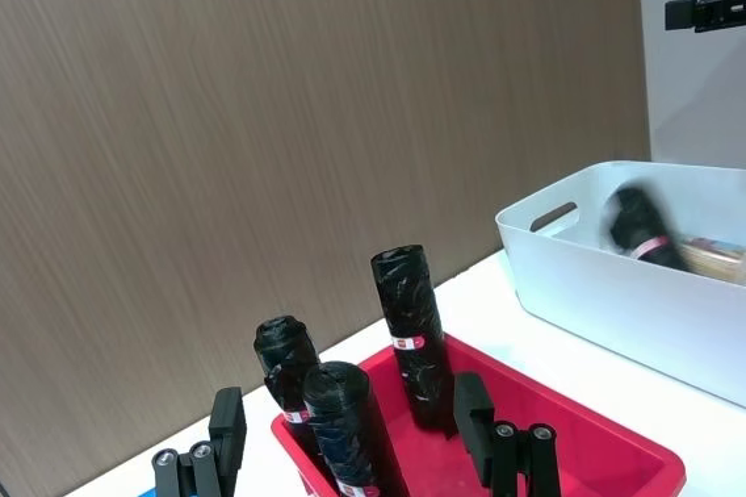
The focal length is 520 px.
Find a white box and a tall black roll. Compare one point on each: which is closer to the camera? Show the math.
White box: pixel (671, 320), depth ≈ 40.5 cm
Tall black roll: pixel (347, 424), depth ≈ 29.1 cm
Depths: 29.1 < 40.5
Closer to the camera: tall black roll
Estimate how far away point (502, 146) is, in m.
0.718
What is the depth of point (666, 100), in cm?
81.6
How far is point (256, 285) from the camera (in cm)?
58.9
